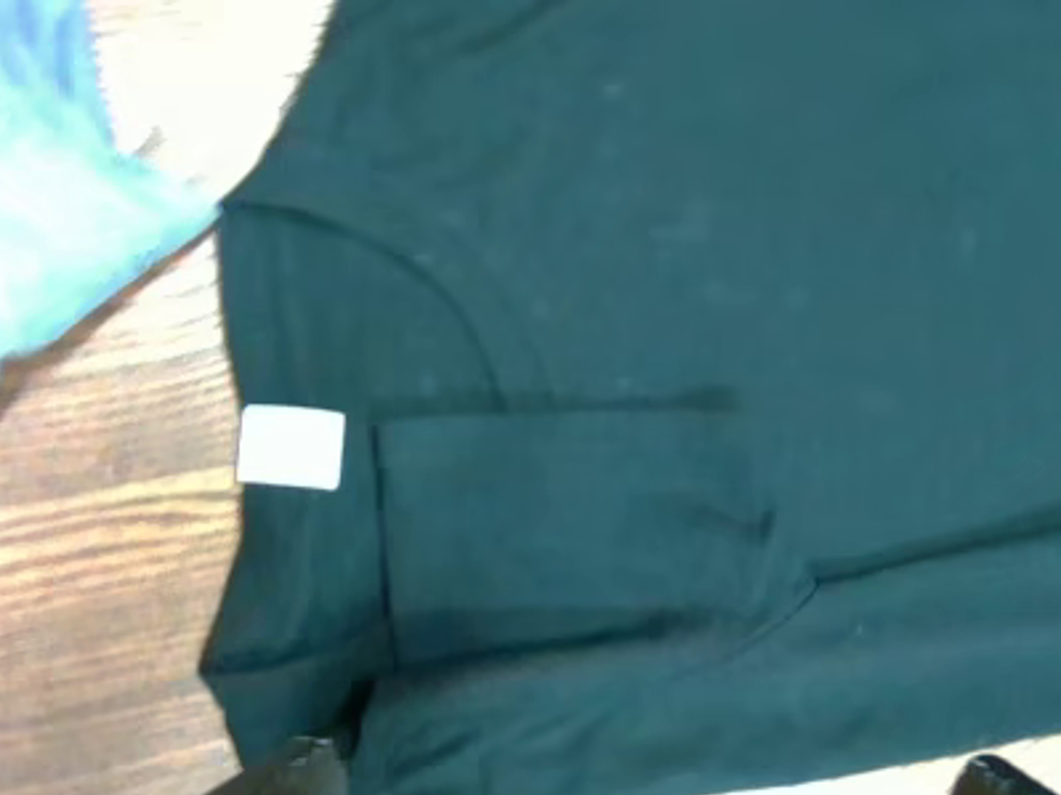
Please estimate how far the white label at <291, 437> lies from the fabric at <865, 331>.
[A] 0.09 metres [B] 0.15 metres [C] 0.24 metres
C
How much jaw opening does the white label require?
[A] 0.07 metres [B] 0.03 metres [C] 0.16 metres
B
Is the fabric at <865, 331> nearer the camera than the white label, or is it the reverse?
[A] the fabric [B] the white label
B
